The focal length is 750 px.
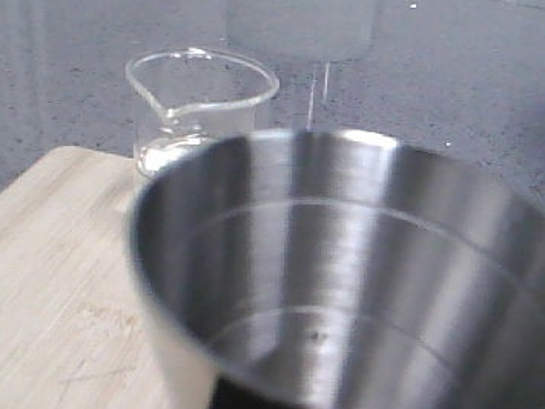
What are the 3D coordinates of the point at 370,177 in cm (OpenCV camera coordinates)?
(1.2, -0.3, 9.0)

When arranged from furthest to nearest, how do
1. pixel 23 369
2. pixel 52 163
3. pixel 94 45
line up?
1. pixel 94 45
2. pixel 52 163
3. pixel 23 369

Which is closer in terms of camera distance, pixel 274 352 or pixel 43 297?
pixel 274 352

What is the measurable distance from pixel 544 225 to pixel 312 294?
31 mm

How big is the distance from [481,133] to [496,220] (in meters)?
0.366

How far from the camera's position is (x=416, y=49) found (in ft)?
1.821

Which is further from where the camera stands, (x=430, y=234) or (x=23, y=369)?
(x=23, y=369)

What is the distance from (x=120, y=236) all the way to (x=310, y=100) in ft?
0.669

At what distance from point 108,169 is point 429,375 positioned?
244 millimetres

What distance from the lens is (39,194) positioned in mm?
297

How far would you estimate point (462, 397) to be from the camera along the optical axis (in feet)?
0.289

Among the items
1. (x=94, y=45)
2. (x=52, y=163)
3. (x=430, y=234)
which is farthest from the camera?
(x=94, y=45)

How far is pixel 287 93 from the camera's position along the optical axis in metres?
0.457

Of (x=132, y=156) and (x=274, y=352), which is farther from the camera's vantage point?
(x=132, y=156)

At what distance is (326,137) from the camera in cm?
8.7

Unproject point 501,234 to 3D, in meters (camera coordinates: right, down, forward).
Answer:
(0.025, 0.003, 0.083)

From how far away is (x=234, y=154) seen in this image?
8.5cm

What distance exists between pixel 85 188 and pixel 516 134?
256mm

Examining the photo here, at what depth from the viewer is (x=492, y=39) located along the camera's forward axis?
0.594 m

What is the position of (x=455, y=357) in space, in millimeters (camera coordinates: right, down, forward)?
(22, 18, 89)

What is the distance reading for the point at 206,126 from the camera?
24.8 centimetres

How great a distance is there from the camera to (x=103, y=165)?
1.050 ft

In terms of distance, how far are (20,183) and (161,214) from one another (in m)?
0.240
